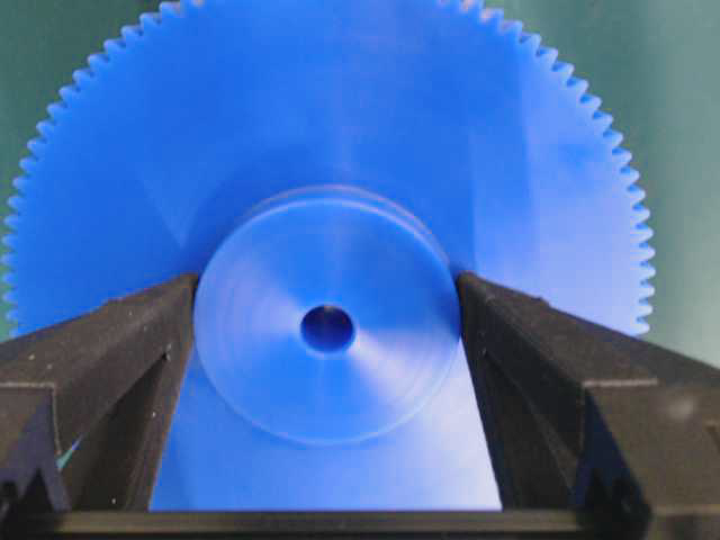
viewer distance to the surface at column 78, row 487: 12 centimetres.
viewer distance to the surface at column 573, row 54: 22 centimetres.
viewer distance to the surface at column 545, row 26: 22 centimetres.
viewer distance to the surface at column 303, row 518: 8 centimetres.
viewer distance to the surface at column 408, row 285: 16 centimetres.
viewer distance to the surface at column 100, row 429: 13 centimetres.
